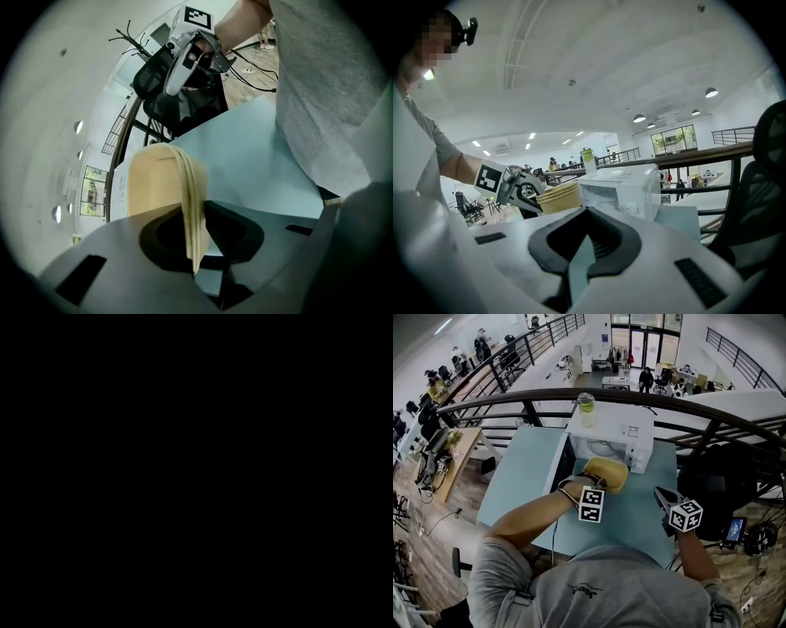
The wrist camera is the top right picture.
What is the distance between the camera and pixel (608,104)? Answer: about 391.7 centimetres
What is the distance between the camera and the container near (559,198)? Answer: about 19.8 centimetres
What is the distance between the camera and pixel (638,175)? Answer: about 34.1 centimetres
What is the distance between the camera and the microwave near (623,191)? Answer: about 30.3 centimetres
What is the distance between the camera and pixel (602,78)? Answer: about 246.4 centimetres
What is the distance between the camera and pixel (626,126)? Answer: about 543.1 centimetres
